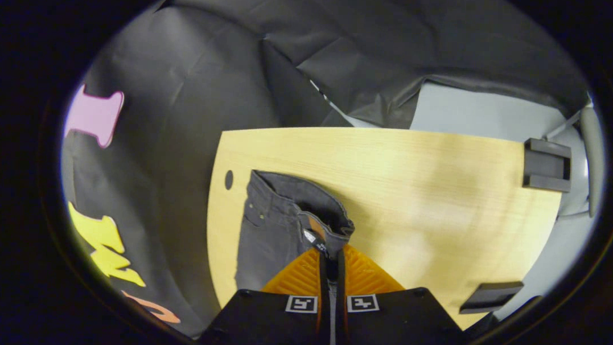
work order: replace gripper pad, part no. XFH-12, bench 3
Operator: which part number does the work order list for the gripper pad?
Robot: XFH-12
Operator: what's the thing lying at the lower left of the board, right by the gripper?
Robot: a pair of jeans
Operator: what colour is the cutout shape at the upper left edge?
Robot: pinkish purple
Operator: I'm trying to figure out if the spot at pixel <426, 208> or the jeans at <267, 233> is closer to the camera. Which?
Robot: the spot at pixel <426, 208>
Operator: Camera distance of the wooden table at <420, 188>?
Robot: ~6.4 inches
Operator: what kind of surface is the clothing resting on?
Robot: a light wooden tabletop
